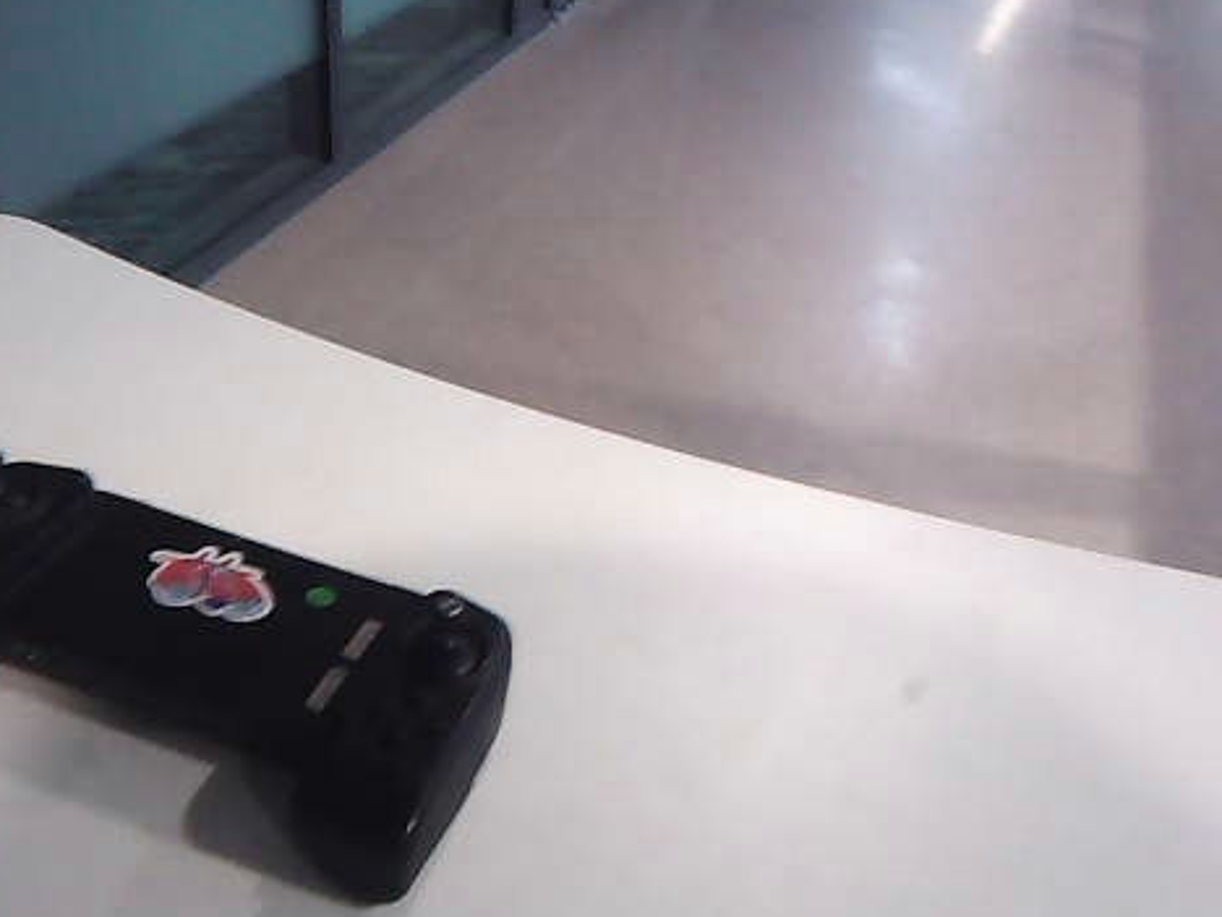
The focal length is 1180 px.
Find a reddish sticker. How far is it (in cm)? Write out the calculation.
Location: (212, 581)
Opposite edges: (155, 569), (272, 595)
Apparent size = √((272 - 155)² + (595 - 569)²) = 120 px
Real size ≈ 4.3 cm
Distance from the camera = focal length × real size / apparent size = 1180 × 4.3 / 120 = 42.3 cm
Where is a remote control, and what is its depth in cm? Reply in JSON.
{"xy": [356, 680], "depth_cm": 37.5}
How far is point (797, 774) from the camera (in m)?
0.407
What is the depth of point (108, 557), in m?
0.422
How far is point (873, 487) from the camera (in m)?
1.761
